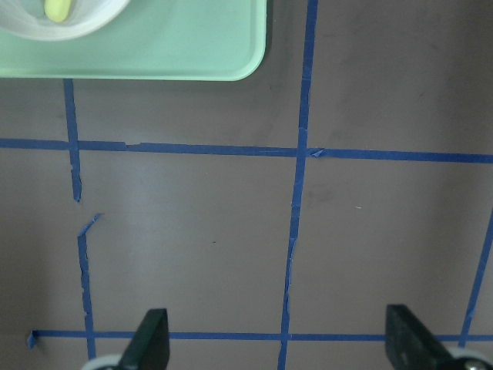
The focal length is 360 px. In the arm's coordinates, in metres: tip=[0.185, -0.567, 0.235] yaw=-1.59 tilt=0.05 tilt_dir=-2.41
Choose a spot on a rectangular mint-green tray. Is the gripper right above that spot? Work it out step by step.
Rectangular mint-green tray: pixel (159, 38)
Going straight down, the gripper lands at: (253, 206)
Offset right in the image ~ -0.092 m
Offset up in the image ~ 0.178 m
Image right, in the arm's axes = (cos(yaw), sin(yaw)) = (cos(-1.59), sin(-1.59)) = (-0.019, -1.000)
Image up, in the arm's axes = (-sin(yaw), cos(yaw)) = (1.000, -0.019)
Move = offset right * image right + offset up * image up = -0.092 * (-0.019, -1.000) + 0.178 * (1.000, -0.019) = (0.180, 0.089) m
Target = tip + move = (0.185, -0.567) + (0.180, 0.089) = (0.365, -0.478) m
Length of the move = sqrt(0.180**2 + 0.089**2) = 0.201 m
Lined up (within 0.02 m)? 0.201 >= 0.02, so no
